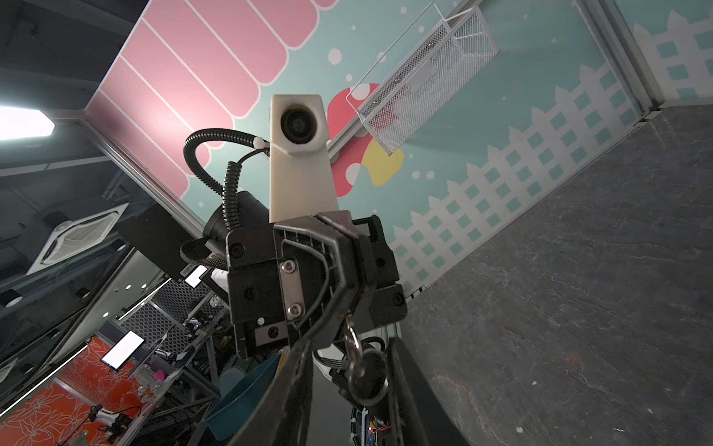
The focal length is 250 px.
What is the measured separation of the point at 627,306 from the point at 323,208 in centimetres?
43.2

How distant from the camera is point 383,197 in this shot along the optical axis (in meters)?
0.68

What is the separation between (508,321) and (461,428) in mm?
176

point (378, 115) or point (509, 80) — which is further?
point (509, 80)

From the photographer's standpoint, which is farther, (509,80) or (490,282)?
(509,80)

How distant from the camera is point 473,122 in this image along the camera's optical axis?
0.61 meters

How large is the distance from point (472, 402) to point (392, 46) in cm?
66.3

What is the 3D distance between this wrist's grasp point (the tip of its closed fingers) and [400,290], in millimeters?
74

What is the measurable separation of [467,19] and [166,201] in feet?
2.67

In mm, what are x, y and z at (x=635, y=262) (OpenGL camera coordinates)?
(408, -65, -355)

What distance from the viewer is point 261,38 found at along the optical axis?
1.926 ft

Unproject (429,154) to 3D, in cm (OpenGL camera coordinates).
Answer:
(20.1, 14.1, -63.4)

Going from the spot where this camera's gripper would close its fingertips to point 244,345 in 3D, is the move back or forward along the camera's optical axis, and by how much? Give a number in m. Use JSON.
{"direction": "forward", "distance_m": 0.044}

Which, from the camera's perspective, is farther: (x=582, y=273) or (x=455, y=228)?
(x=455, y=228)

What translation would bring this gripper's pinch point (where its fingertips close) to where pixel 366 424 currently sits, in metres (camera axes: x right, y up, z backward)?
(0.032, -0.336, -0.393)

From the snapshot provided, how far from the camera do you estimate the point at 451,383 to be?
43.0cm

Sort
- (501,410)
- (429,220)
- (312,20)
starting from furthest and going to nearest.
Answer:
(429,220)
(312,20)
(501,410)

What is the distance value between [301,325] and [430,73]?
17.80 inches

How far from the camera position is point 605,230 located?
41.9 cm

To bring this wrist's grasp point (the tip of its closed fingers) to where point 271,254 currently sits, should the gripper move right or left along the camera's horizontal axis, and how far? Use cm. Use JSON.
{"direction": "left", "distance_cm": 4.4}

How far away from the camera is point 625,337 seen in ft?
1.01

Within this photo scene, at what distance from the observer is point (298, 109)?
0.15 m

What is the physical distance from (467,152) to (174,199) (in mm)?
810

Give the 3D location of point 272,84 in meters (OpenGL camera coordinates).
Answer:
(-0.193, 0.297, -0.614)

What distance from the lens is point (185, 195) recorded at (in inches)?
27.98

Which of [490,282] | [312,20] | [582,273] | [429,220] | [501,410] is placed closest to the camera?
[501,410]

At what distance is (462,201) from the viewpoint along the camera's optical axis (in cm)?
66.5
